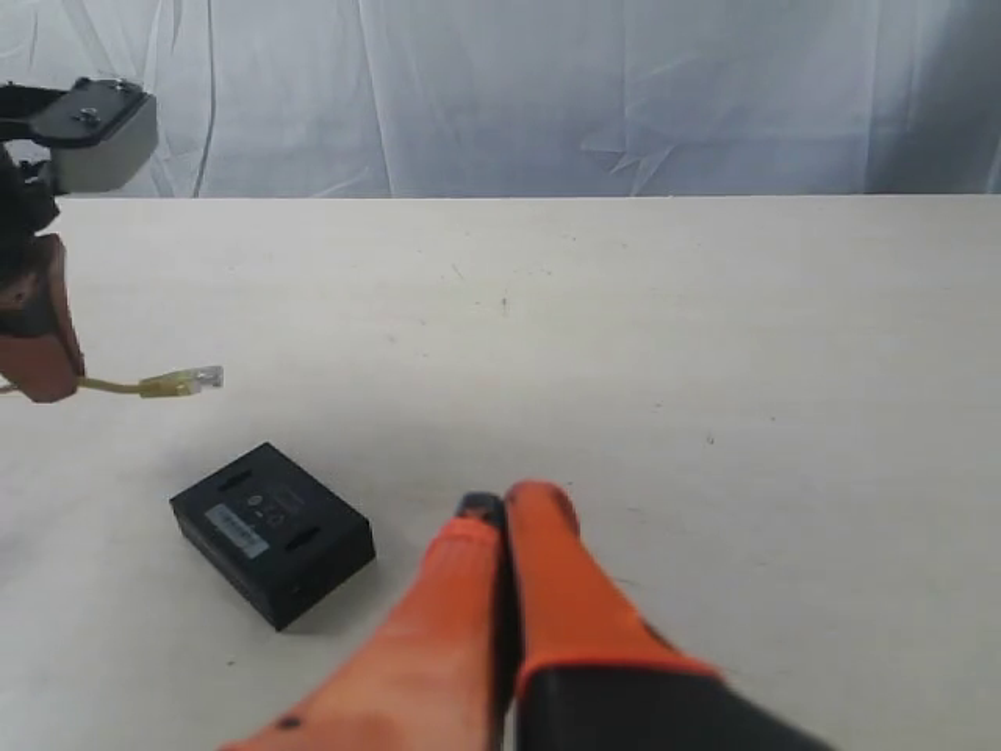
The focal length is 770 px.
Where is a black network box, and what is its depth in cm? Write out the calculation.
Position in the image: (276, 532)
Opposite edges: (225, 575), (320, 484)
Apparent size = √((320 − 225)² + (575 − 484)²) = 132 px
True size ≈ 5.6 cm
Distance = focal length × true size ÷ apparent size = 770 × 5.6 ÷ 132 = 32.7 cm
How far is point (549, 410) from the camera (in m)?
0.438
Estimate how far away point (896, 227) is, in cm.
59.2
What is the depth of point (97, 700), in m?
0.306
